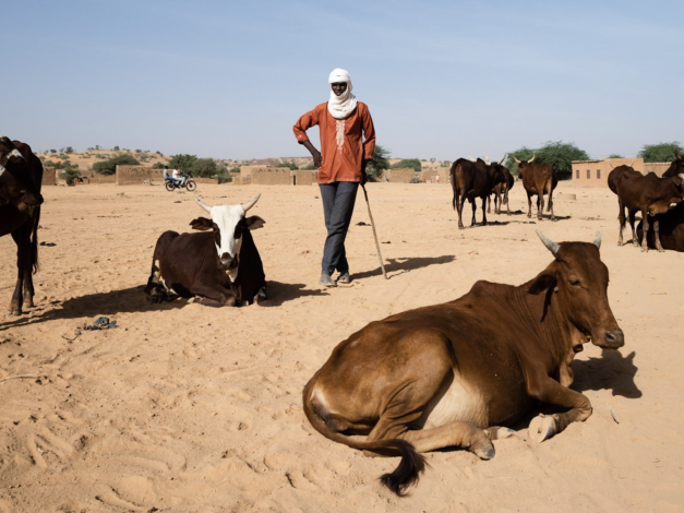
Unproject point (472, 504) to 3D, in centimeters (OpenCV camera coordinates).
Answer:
(71, 134, 334)

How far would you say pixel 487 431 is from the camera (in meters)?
4.03

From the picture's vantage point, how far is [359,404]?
3832 mm

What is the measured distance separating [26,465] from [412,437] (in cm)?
237

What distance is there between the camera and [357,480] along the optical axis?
358 cm

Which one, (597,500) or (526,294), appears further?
(526,294)

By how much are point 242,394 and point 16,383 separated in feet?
6.27

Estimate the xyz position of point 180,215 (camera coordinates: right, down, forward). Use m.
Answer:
(-5.09, -1.29, 19.41)

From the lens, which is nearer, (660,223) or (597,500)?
(597,500)

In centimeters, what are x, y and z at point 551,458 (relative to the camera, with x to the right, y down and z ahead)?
(130, 125, 382)

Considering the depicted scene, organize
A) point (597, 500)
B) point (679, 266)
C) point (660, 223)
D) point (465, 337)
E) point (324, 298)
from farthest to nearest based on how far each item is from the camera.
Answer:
point (660, 223), point (679, 266), point (324, 298), point (465, 337), point (597, 500)

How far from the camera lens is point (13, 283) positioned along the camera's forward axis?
9112 millimetres

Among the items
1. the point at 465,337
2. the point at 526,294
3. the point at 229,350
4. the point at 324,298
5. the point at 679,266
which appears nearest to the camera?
the point at 465,337

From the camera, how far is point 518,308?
4.82 metres

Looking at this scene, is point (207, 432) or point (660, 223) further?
point (660, 223)

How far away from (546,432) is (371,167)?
58.1 meters

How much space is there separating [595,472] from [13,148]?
6.44 m

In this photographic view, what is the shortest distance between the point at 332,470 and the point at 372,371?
637 mm

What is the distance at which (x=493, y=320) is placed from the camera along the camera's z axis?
14.7 feet

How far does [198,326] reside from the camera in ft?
22.7

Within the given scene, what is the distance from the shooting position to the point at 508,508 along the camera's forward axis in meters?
3.30

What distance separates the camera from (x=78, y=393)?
496 centimetres

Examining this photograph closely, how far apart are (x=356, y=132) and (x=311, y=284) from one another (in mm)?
2328
